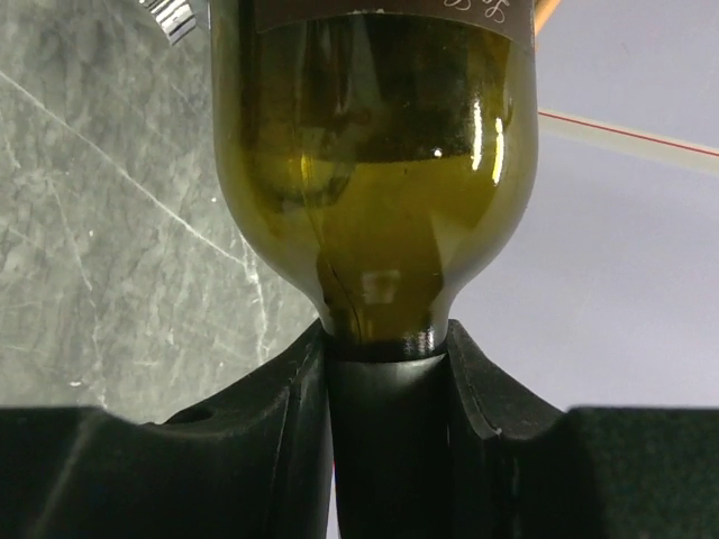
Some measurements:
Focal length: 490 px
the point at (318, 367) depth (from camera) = 109 millimeters
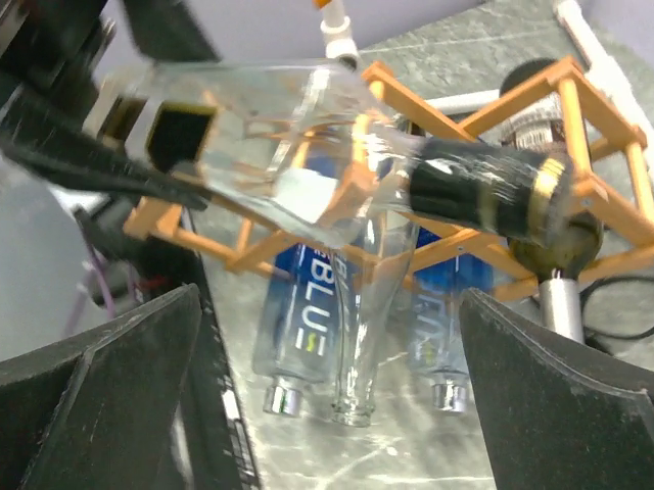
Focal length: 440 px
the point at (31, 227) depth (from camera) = 670 millimeters
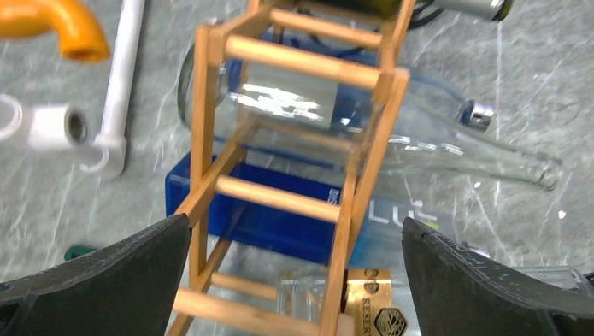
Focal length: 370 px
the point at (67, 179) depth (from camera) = 451 millimeters
